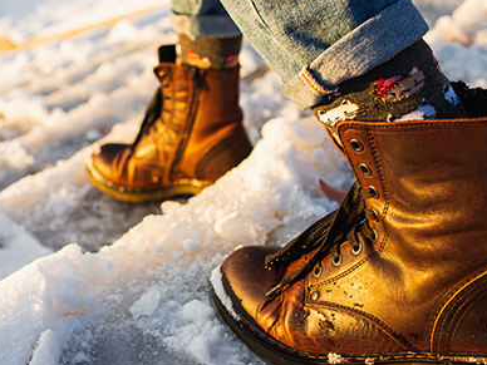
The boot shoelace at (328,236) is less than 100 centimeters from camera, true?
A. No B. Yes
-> B
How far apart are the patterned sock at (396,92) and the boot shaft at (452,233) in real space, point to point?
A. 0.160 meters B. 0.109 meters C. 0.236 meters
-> B
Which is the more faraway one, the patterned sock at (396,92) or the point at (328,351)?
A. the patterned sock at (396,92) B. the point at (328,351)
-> B
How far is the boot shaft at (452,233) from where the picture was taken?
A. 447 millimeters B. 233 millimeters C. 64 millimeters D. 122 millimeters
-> A
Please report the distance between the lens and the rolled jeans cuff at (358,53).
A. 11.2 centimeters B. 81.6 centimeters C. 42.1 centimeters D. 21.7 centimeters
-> C
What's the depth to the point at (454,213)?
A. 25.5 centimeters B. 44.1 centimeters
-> B
